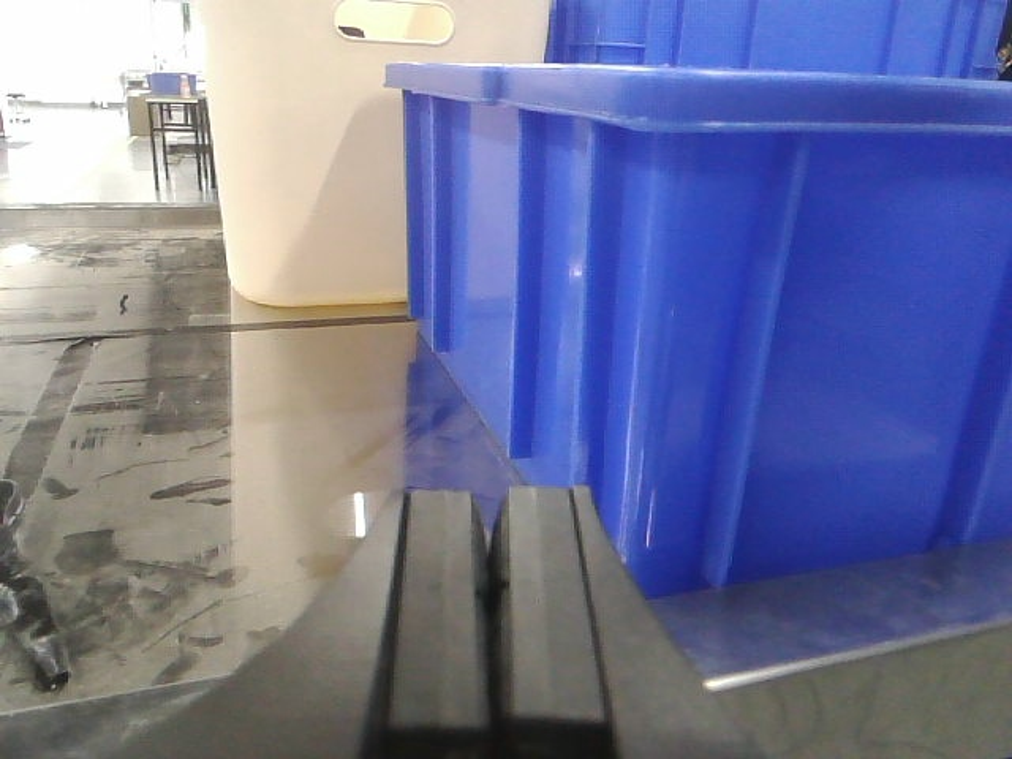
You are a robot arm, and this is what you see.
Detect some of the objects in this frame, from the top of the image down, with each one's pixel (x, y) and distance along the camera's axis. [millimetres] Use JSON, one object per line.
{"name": "blue plastic bin", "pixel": [946, 38], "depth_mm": 676}
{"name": "beige plastic bin", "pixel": [307, 130], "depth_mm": 512}
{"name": "blue plastic bin", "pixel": [766, 318], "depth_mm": 220}

